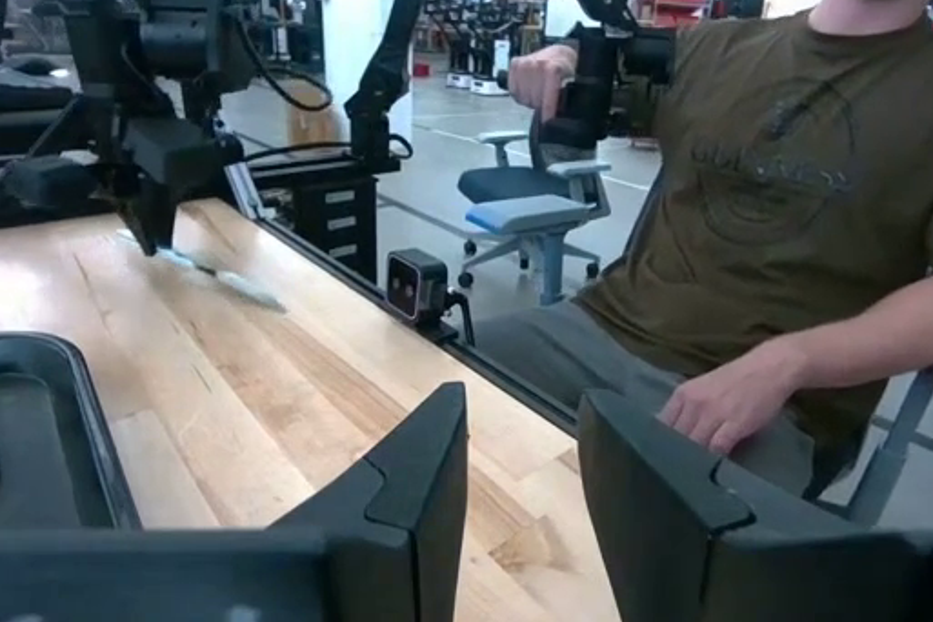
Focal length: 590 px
### Could you work out how far sideways the hand needs to shift to line up with the tray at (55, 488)?
Estimate: 22.7 centimetres left.

### How far ahead along the tool axis is the tray from the TCP?
About 15.5 centimetres.

### For alignment with the tray, how much vertical motion in the tool frame does the gripper need?
Moving 13.7 centimetres down aligns it.

